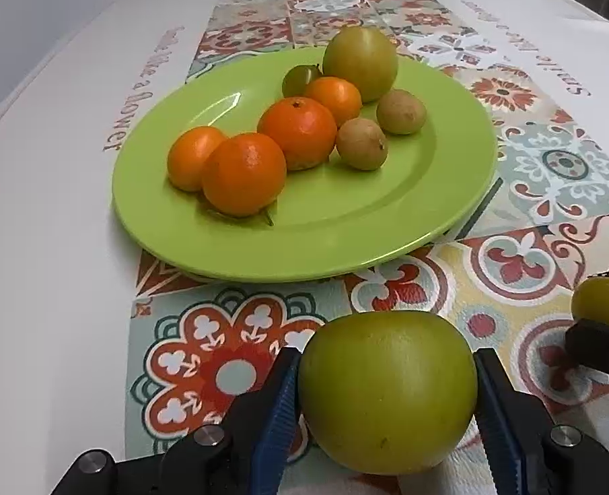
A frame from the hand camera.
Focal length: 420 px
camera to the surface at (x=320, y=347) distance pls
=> 10.1 cm
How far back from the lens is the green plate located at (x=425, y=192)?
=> 18.6 cm
